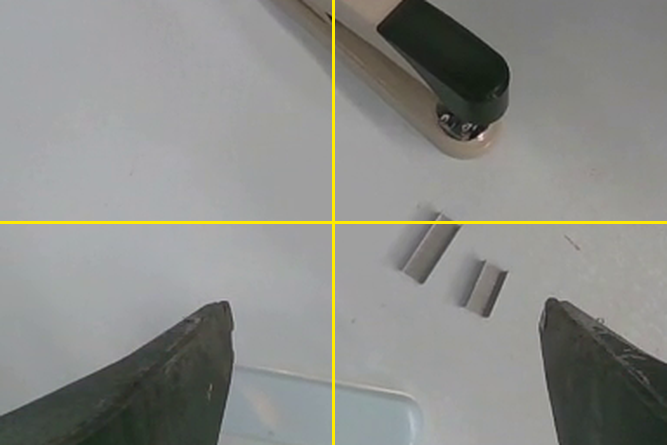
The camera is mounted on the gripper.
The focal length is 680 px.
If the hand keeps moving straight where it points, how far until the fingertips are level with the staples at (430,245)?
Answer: Estimated 0.127 m.
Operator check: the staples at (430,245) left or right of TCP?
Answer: Right, that's it.
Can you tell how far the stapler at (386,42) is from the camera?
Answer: Close to 0.306 m.
